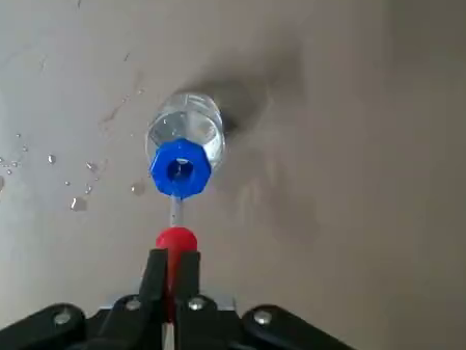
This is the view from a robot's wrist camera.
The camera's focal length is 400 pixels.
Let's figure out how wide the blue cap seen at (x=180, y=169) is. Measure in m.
about 0.034m
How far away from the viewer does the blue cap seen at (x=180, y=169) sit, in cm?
about 24.0cm
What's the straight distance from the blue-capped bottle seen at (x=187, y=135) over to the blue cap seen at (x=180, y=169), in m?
about 0.024m
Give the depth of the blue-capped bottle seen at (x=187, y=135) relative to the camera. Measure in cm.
about 25.2cm
